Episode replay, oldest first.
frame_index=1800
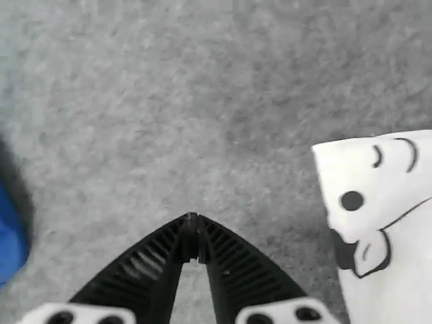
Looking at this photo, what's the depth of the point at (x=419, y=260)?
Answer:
The point at (x=419, y=260) sits about 6.7 inches away.
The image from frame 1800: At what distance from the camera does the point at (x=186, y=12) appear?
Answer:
Depth: 5.6 inches.
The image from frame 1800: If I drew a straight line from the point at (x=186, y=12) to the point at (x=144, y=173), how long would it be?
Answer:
~3.2 inches
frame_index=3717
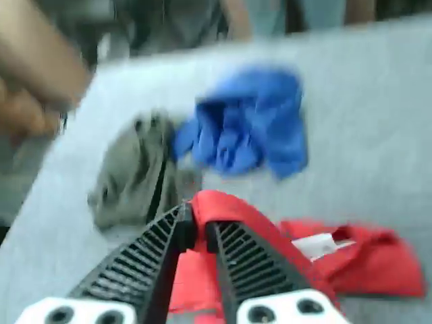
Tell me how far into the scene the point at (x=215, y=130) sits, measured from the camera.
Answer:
Roughly 16.9 inches from the viewpoint.
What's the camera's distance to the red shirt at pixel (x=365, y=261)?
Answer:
The depth is 11.4 inches.
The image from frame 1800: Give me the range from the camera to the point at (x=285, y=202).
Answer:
Estimated at 6.4 inches.
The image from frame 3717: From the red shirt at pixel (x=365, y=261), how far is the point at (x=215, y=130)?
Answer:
Somewhere around 9.4 inches.
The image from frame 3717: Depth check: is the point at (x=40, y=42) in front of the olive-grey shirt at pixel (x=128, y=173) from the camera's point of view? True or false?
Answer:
false
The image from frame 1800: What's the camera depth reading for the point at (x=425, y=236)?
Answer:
About 6.5 inches.
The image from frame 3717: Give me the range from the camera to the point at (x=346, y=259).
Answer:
It's 11.3 inches away.
